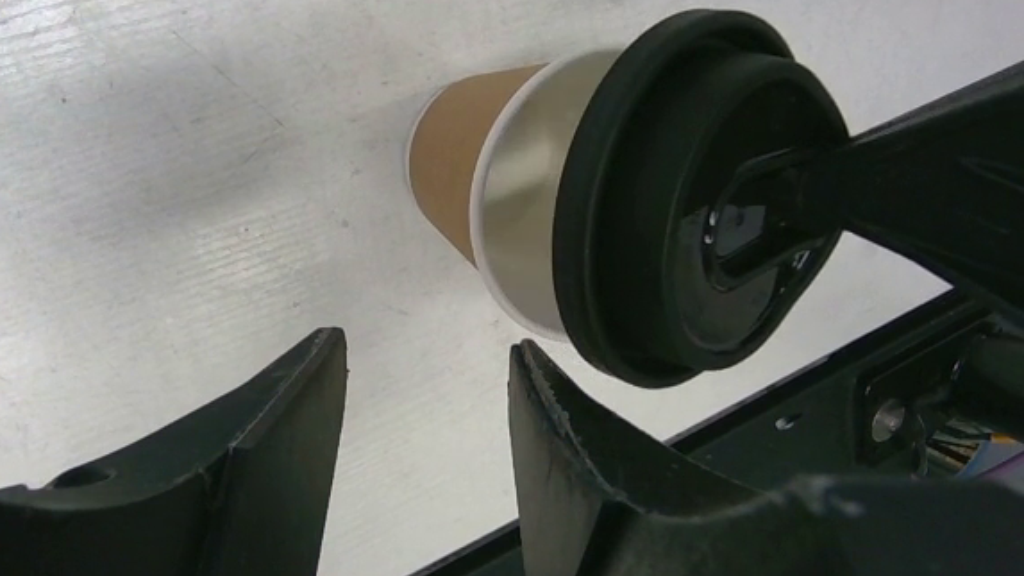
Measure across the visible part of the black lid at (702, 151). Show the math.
Real size: about 8.3 cm
Endpoints: (682, 382), (715, 12)
Apparent size = sqrt((715 - 682)^2 + (382 - 12)^2) = 371 px
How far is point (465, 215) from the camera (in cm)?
19.7
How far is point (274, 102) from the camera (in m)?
0.249
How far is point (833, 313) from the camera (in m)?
0.406
